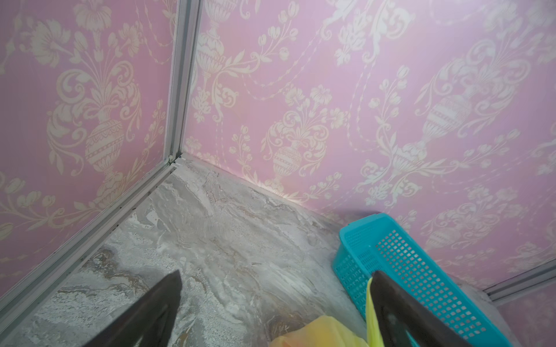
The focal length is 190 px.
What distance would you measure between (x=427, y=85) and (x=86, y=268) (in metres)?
0.714

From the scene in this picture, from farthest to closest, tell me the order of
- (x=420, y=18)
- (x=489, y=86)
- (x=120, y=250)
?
(x=489, y=86) → (x=420, y=18) → (x=120, y=250)

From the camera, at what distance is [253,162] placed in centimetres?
59.4

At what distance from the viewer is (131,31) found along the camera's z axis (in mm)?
316

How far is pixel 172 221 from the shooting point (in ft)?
1.370

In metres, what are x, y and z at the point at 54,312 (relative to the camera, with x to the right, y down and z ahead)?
(-0.298, 0.179, 0.263)

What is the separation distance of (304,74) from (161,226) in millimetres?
441

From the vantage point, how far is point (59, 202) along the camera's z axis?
12.30 inches

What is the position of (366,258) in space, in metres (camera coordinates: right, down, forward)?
(0.266, 0.241, 0.571)

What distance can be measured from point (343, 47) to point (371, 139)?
0.706 feet

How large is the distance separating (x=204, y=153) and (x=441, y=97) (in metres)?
0.623

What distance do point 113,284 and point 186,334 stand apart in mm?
138

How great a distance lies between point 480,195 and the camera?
53.2 cm

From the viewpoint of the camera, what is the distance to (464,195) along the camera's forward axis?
21.23 inches

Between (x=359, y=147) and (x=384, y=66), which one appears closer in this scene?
(x=384, y=66)

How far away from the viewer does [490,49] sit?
37.8 centimetres

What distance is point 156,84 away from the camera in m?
0.427

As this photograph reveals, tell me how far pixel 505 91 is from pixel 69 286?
2.793 ft

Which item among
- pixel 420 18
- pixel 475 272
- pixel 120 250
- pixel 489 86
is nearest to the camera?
pixel 120 250

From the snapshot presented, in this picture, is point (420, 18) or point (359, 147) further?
point (359, 147)

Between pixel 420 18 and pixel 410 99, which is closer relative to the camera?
pixel 420 18

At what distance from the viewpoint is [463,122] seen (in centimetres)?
44.8

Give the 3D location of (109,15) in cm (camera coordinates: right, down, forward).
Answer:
(-23.2, -20.1, 27.1)
